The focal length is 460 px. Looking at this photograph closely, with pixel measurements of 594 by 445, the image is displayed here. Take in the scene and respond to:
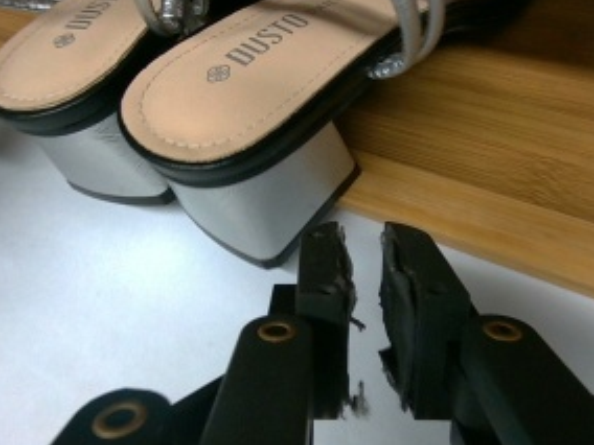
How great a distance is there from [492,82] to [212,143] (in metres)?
0.117

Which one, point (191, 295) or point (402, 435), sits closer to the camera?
point (402, 435)

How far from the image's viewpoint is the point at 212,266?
0.172m

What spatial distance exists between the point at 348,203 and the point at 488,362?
0.340 ft

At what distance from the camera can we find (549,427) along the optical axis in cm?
4.9

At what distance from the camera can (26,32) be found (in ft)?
0.512

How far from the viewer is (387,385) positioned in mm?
137

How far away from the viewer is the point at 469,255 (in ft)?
0.489

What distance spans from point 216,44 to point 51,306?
0.122 meters

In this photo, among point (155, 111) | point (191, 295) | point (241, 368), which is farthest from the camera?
point (191, 295)

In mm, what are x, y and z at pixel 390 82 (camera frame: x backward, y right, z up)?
(-184, 38, 57)

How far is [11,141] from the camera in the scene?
0.230 meters

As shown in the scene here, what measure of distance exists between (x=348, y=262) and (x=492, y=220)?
77 mm

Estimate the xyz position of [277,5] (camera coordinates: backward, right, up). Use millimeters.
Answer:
(-145, -6, 69)

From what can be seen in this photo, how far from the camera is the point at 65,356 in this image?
0.562 feet

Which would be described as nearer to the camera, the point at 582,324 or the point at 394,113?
the point at 582,324

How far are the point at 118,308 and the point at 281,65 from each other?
109mm

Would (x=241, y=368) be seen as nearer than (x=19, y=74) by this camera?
Yes

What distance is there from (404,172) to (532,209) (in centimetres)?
4.3

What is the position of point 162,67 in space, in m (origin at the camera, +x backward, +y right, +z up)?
(-0.132, -0.038, 0.044)

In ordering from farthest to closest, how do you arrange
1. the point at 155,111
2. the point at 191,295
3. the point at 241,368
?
the point at 191,295 → the point at 155,111 → the point at 241,368

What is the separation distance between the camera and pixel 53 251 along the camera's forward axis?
194 millimetres

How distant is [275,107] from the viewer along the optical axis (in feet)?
0.392
